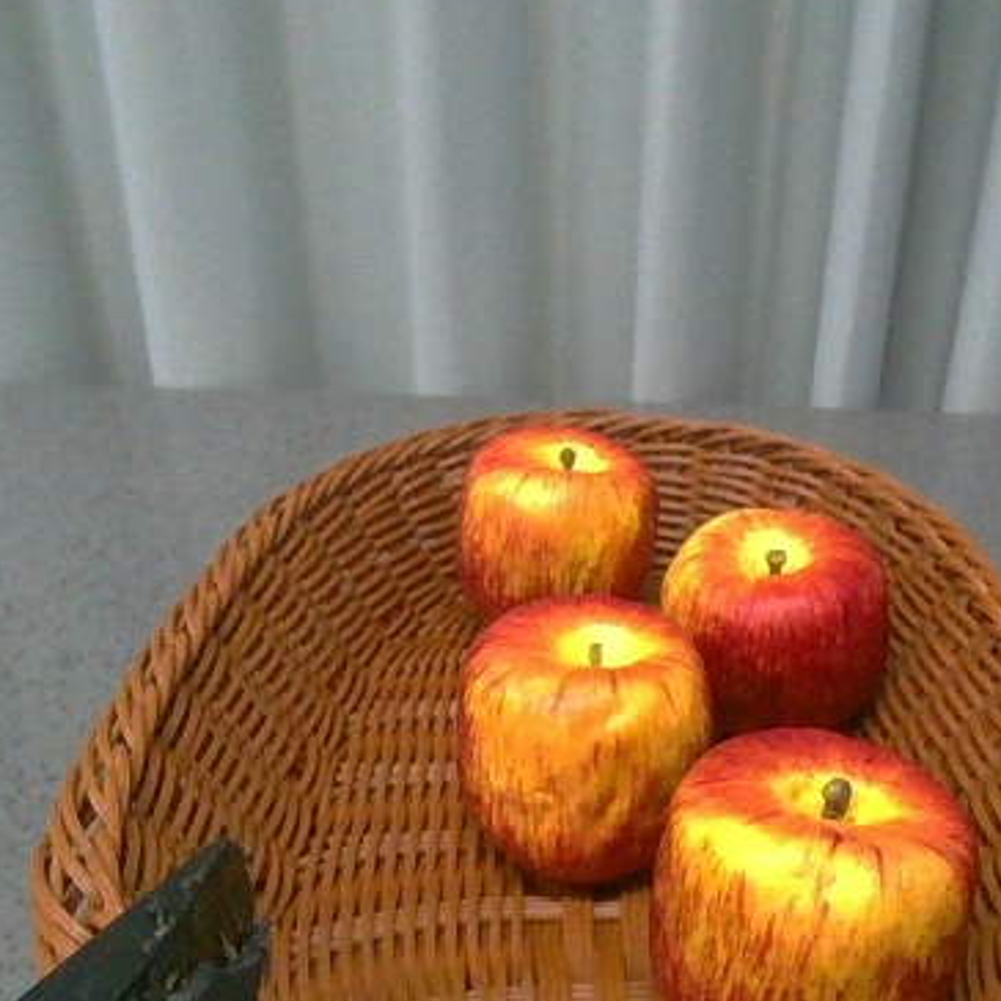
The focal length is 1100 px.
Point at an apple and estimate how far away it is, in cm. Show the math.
Location: (818, 864)
Endpoints: (656, 872), (960, 948)
Size in the image = sqrt((960 - 656)^2 + (948 - 872)^2) = 313 px
Physical size ≈ 6.0 cm
Distance from the camera = focal length * physical size / size in the image = 1100 * 6.0 / 313 = 21.1 cm
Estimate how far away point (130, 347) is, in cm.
69.1
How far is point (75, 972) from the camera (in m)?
0.08
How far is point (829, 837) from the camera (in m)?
0.21
